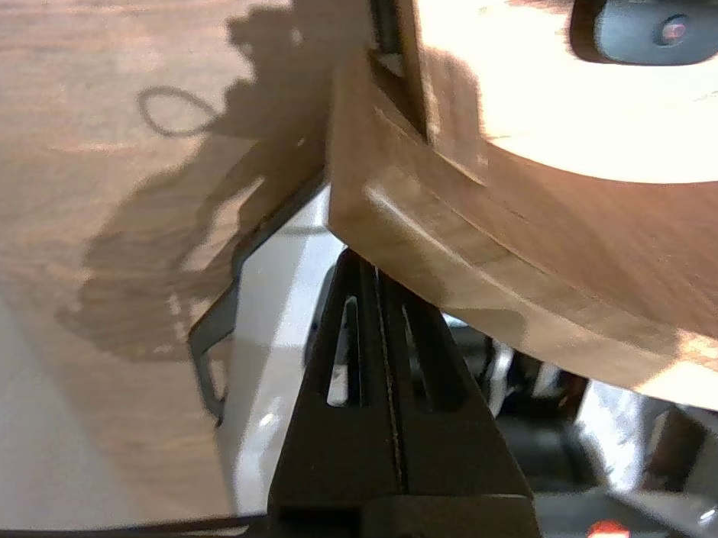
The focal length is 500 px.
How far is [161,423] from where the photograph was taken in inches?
39.34

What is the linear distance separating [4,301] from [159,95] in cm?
47.7

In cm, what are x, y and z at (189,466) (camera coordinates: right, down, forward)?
(-37.9, 44.3, 107.7)

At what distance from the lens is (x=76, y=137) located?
0.671 metres

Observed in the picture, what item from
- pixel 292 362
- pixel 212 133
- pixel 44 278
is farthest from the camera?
pixel 44 278

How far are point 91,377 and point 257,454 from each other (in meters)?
0.469

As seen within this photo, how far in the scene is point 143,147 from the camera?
68.7 centimetres

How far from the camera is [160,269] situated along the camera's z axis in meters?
0.798

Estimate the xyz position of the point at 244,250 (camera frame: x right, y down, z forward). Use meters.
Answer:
(-0.117, -0.019, 0.501)

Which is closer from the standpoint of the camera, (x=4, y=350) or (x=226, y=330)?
(x=226, y=330)

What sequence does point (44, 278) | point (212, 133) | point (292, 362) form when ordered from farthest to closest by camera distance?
point (44, 278), point (212, 133), point (292, 362)

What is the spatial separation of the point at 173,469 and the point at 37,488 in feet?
0.985

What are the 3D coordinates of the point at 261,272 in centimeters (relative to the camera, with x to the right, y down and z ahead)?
(-9.9, 0.3, 49.6)

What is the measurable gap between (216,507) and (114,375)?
0.458m

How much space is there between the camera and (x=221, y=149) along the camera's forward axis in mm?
696

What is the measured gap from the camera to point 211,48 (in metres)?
0.625

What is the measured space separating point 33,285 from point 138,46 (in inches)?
17.83

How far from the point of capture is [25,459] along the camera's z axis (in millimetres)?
812

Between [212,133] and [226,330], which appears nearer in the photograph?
[226,330]

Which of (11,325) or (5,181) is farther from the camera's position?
(11,325)

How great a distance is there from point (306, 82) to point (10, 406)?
0.727 metres

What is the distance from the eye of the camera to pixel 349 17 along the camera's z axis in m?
0.608

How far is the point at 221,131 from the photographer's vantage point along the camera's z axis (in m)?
0.682
